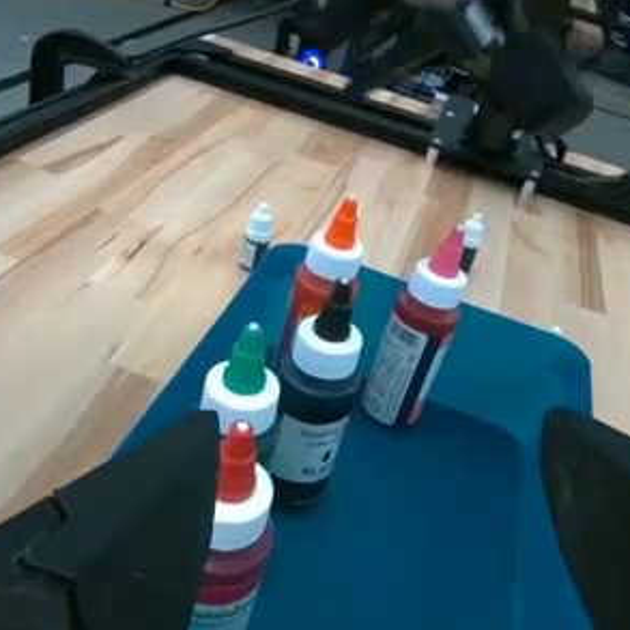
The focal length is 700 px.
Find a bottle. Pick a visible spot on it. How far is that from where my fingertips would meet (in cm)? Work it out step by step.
Where the fingertips would meet: pixel (387, 444), depth ≈ 11.0 cm
Bottle: pixel (426, 317), depth ≈ 35.4 cm
Ahead = object depth - fingertip depth = 35.4 - 11.0 = 24.4 cm
Right of the fingertips ≈ 4.3 cm
Down from the fingertips ≈ -2.2 cm
Distance = √(ahead² + right² + down²) = √(24.4² + 4.3² + (-2.2)²) = 24.9 cm
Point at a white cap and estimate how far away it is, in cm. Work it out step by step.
Position in the image: (330, 360)
Opposite edges: (293, 342), (360, 358)
Size in pixels = √((360 - 293)² + (358 - 342)²) = 69 px
True size ≈ 2.8 cm
Depth = focal length × true size / size in pixels = 700 × 2.8 / 69 = 28.4 cm
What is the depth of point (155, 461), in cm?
8.5
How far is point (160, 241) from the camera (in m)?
0.50
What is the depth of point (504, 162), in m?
0.74
